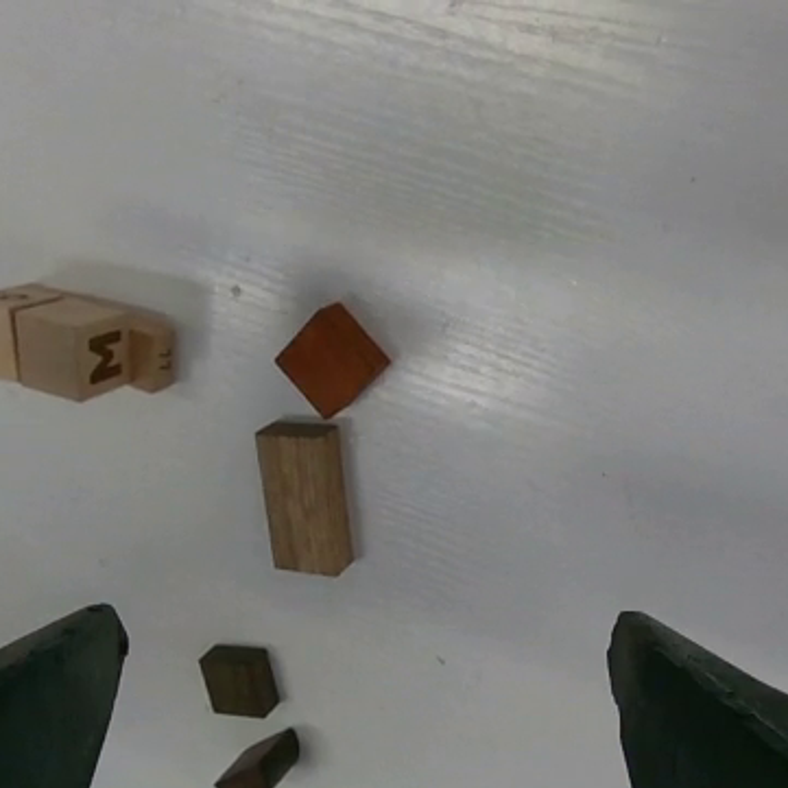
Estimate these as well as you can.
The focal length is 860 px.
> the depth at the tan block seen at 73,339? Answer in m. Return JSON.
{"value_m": 0.313}
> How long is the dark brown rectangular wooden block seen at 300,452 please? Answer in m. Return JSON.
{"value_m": 0.061}
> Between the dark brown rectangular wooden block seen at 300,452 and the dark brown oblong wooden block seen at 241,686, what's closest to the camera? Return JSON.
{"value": "dark brown rectangular wooden block"}
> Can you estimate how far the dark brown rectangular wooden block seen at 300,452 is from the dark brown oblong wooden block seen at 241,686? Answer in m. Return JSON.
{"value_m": 0.125}
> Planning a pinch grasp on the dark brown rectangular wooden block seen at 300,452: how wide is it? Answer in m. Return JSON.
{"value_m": 0.033}
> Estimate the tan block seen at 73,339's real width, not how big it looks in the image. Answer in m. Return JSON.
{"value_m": 0.040}
